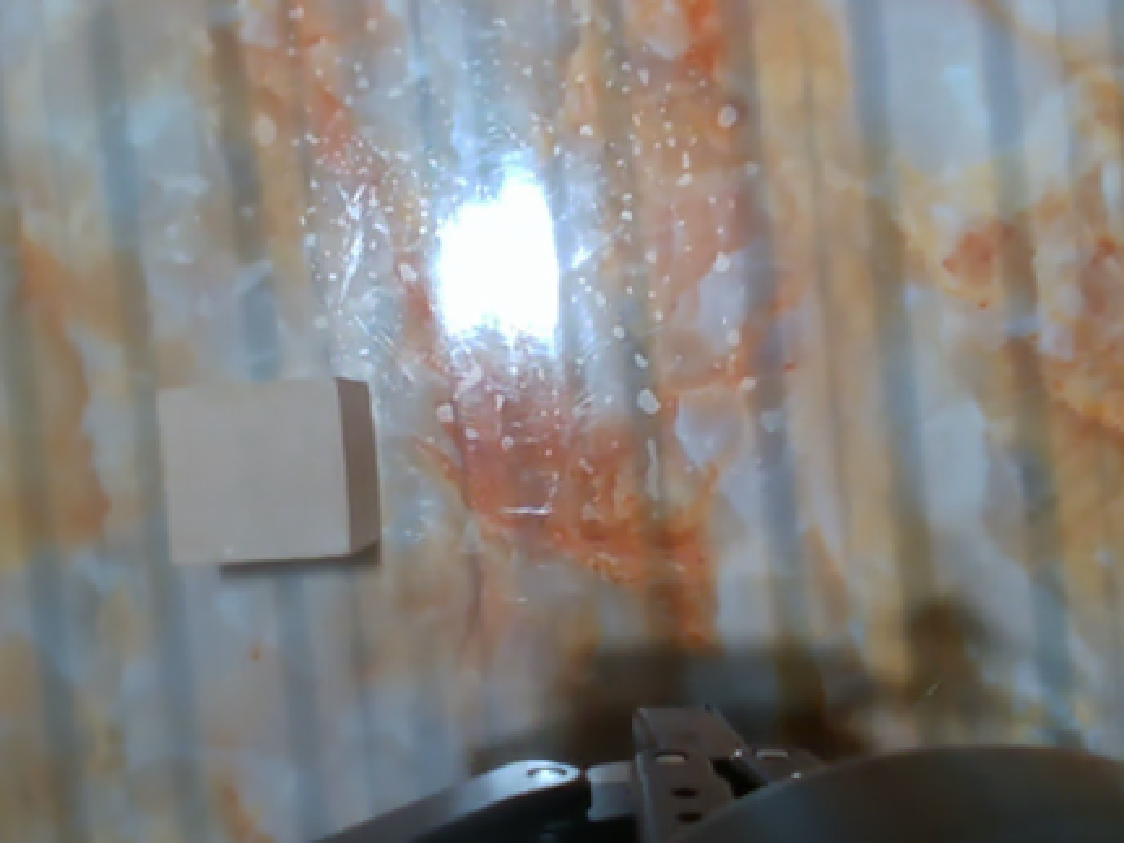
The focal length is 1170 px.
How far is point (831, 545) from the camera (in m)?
0.425
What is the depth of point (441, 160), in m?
0.427
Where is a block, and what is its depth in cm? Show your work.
Position in the image: (271, 456)
Endpoints: (163, 478), (376, 464)
Apparent size = sqrt((376 - 163)^2 + (478 - 464)^2) = 213 px
True size: about 7.3 cm
Depth = focal length * true size / apparent size = 1170 * 7.3 / 213 = 40.1 cm
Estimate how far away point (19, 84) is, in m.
0.433
